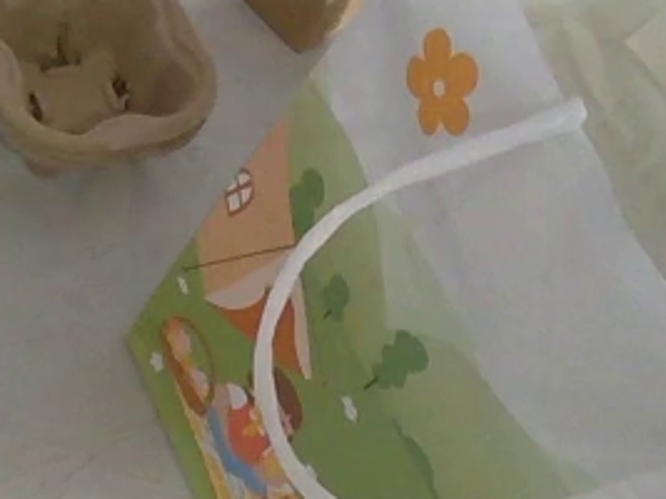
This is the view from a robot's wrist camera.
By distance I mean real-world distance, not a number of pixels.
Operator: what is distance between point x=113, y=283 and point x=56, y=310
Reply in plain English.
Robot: Point x=113, y=283 and point x=56, y=310 sit about 1.2 inches from each other.
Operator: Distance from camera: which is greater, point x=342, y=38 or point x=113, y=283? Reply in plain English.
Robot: Seen from the camera, of point x=342, y=38 and point x=113, y=283 the further one is point x=113, y=283.
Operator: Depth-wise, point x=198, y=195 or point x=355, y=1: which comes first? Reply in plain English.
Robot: For point x=198, y=195 versus point x=355, y=1, closer to the camera is point x=198, y=195.
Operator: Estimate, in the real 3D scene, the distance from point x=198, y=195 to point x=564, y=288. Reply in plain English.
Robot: In the real scene, point x=198, y=195 and point x=564, y=288 are separated by 11.9 inches, point to point.
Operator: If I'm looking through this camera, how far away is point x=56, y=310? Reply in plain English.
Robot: The scene depth at point x=56, y=310 is 16.8 inches.
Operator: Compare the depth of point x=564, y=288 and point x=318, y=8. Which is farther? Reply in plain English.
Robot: Between point x=318, y=8 and point x=564, y=288, the one that lies farther from the camera is point x=318, y=8.
